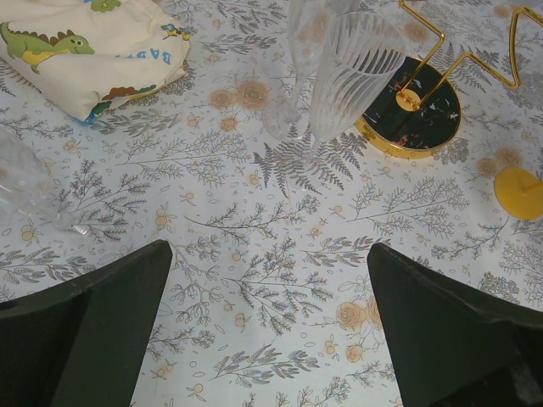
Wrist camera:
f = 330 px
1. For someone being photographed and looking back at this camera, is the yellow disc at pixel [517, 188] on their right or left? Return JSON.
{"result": "left"}
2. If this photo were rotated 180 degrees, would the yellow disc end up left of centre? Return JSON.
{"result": "yes"}
